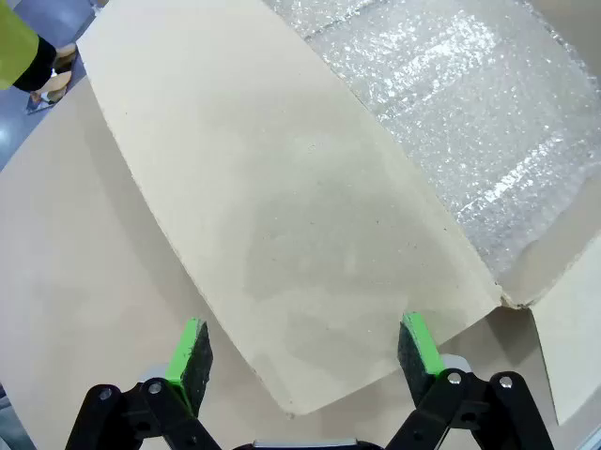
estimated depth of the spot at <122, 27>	195 mm.
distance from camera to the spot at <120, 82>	195 mm.
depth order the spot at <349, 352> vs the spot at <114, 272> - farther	The spot at <114, 272>.
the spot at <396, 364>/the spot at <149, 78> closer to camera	The spot at <396, 364>.
